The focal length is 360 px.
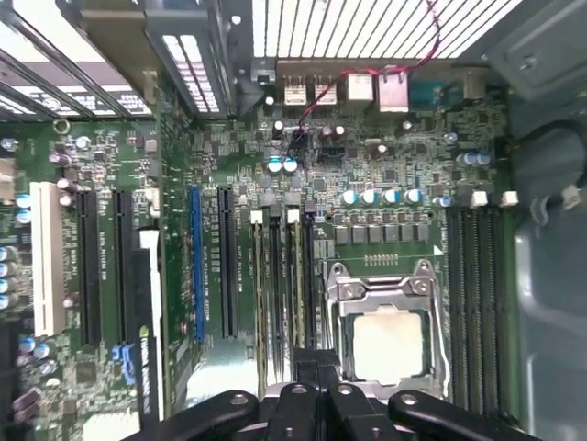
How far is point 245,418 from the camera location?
0.099m

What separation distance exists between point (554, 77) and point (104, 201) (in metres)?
0.247

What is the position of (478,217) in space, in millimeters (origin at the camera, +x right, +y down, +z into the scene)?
(119, -5, 231)

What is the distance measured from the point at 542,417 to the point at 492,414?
0.027 metres

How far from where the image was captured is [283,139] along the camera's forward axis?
8.89 inches

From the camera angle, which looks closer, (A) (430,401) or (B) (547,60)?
(A) (430,401)

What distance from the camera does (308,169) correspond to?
227 mm

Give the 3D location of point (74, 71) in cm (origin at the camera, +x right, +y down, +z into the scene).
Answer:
(-9.4, -6.6, 15.4)

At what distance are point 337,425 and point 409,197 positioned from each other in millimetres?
157

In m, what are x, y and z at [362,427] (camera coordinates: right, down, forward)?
(0.017, 0.050, 0.089)

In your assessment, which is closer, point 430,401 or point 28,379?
point 430,401

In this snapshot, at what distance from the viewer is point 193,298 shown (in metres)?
0.202

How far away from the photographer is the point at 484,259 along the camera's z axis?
9.20 inches

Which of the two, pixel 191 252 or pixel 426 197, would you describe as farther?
pixel 426 197

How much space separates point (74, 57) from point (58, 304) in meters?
0.135

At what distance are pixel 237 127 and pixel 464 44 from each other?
133 mm

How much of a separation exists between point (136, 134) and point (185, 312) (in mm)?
113

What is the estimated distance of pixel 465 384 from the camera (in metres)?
0.232

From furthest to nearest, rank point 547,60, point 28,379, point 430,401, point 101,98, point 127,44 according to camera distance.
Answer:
point 28,379 > point 101,98 > point 547,60 > point 127,44 > point 430,401

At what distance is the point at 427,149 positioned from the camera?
23.4 cm

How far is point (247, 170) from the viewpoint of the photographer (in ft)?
0.735

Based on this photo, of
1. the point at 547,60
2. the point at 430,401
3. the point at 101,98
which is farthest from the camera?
the point at 101,98

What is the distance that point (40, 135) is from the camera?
8.40 inches
